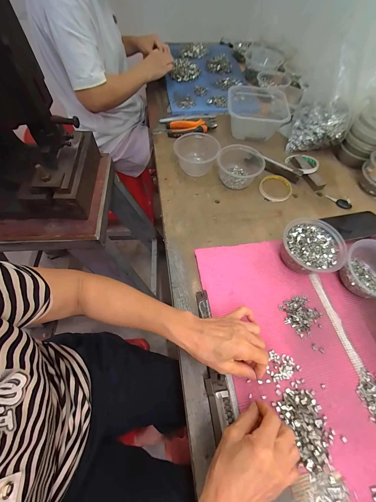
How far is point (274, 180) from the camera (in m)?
0.549
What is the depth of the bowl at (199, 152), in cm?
55.6
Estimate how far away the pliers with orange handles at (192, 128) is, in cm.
64.2
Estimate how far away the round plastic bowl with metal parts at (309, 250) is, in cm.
42.5
